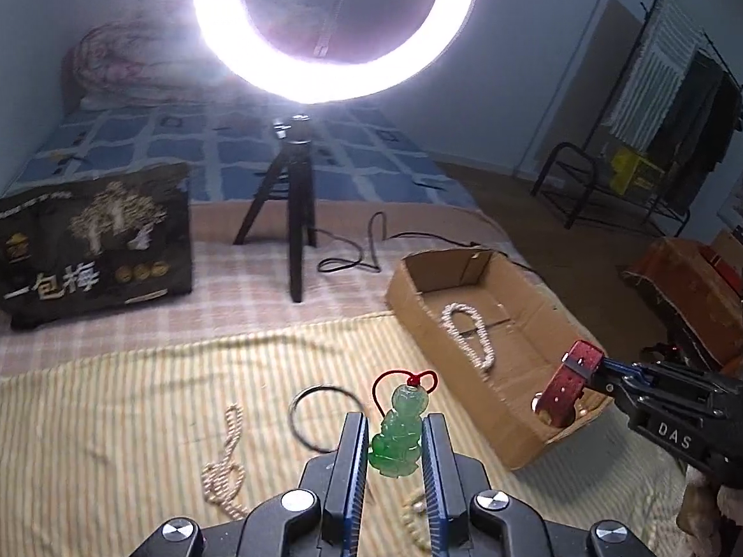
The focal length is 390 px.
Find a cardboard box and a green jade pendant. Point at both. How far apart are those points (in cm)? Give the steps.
Cardboard box: at (529, 332), depth ≈ 49.5 cm
Green jade pendant: at (395, 453), depth ≈ 11.8 cm
Difference in the image plane ≈ 18.3 cm
Depth difference = 49.5 - 11.8 = 37.7 cm
Straight-line distance = sqrt(difference in the image plane^2 + depth difference^2) = sqrt(18.3^2 + 37.7^2) = 41.9 cm
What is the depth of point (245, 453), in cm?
29.3
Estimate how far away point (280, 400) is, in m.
0.339
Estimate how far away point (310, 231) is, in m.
0.502
